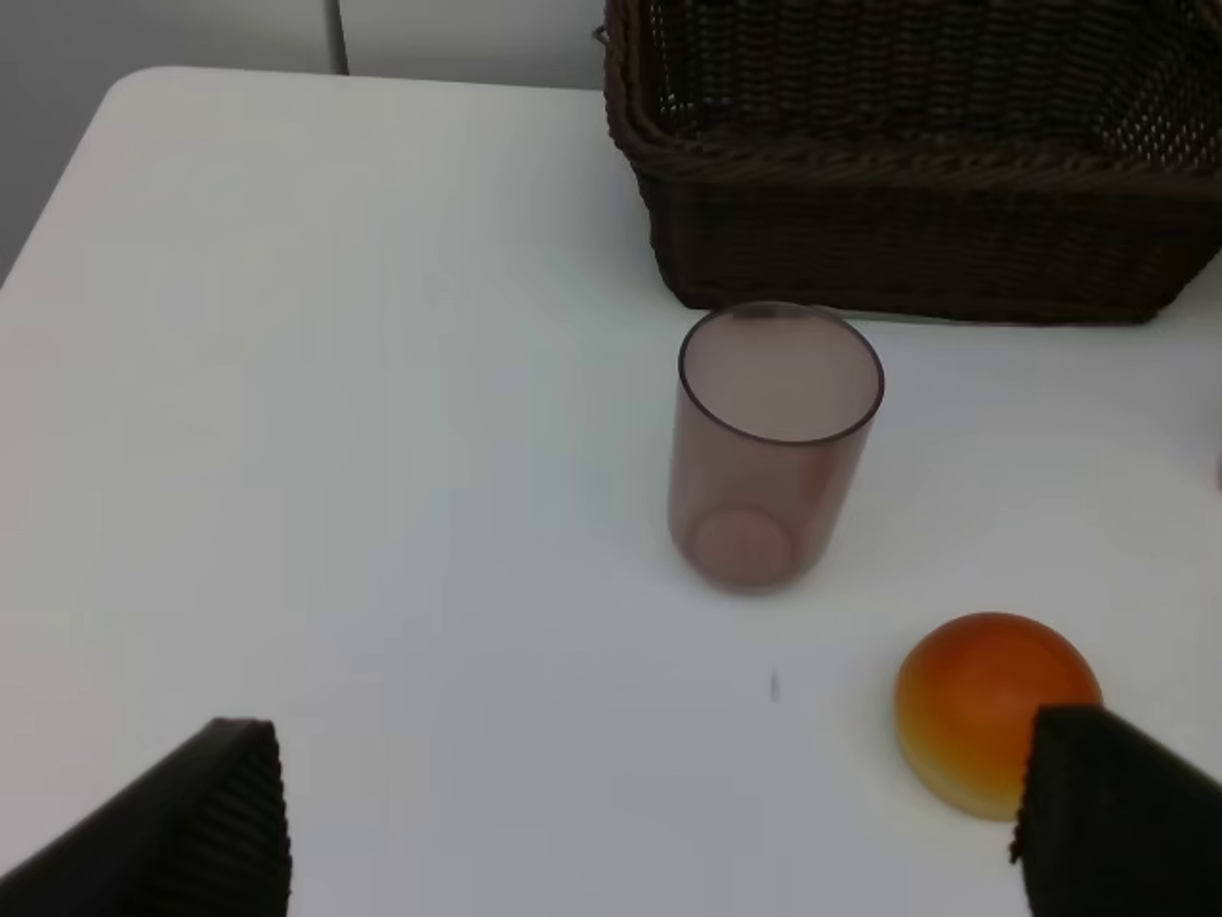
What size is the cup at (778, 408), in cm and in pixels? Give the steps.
True size ≈ 10.9 cm
Edge pixels: (766, 589), (786, 303)
Size in the image = √((786 − 766)² + (589 − 303)²) = 287 px
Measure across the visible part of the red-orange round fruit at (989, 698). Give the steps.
True size ≈ 6.7 cm
Edge pixels: (927, 782), (1043, 626)
Size in the image = √((1043 − 927)² + (782 − 626)²) = 194 px
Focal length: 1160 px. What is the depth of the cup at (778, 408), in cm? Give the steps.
Distance from the camera = focal length × true size / size in the image = 1160 × 10.9 / 287 = 44.1 cm
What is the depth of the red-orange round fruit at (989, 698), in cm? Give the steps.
Distance from the camera = focal length × true size / size in the image = 1160 × 6.7 / 194 = 40.1 cm
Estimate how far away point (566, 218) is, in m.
0.61
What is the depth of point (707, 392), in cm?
43.0
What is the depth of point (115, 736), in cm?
40.8
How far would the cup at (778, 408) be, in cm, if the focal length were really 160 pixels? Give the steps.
Distance from the camera = focal length × true size / size in the image = 160 × 10.9 / 287 = 6.1 cm
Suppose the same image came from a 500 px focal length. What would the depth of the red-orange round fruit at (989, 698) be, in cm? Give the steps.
Distance from the camera = focal length × true size / size in the image = 500 × 6.7 / 194 = 17.3 cm
